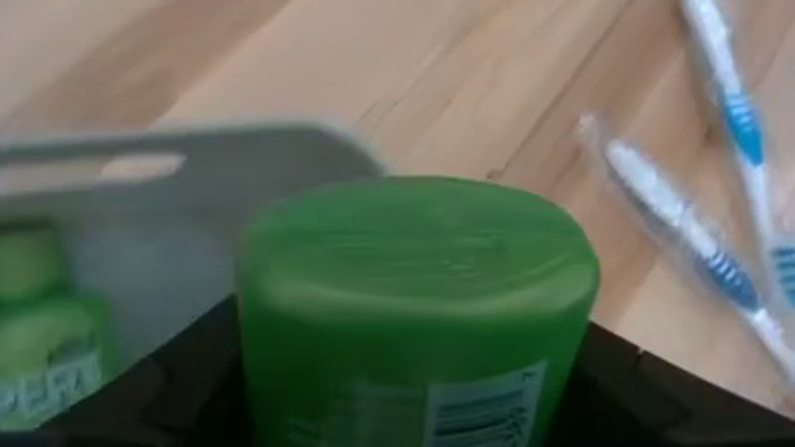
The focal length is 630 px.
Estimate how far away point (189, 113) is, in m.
0.198
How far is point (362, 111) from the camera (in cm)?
22.0
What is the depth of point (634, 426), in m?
0.061
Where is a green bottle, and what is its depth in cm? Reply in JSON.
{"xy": [414, 344], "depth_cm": 6.1}
